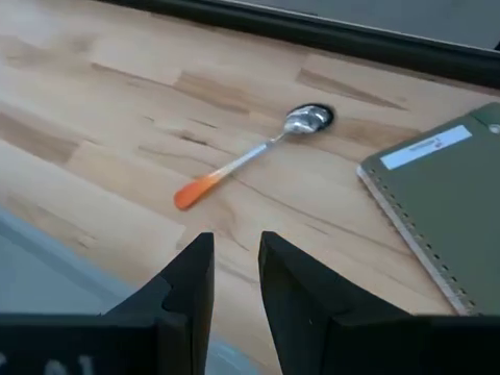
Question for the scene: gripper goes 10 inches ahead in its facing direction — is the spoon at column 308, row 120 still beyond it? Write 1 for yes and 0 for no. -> 0
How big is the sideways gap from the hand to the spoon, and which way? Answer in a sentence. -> The lateral shift required before the jaws line up with the spoon is 3.3 inches to the right.
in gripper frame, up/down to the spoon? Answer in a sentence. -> In the end effector frame, the vertical misalignment between the approach axis and the spoon is 0.3 inches up.
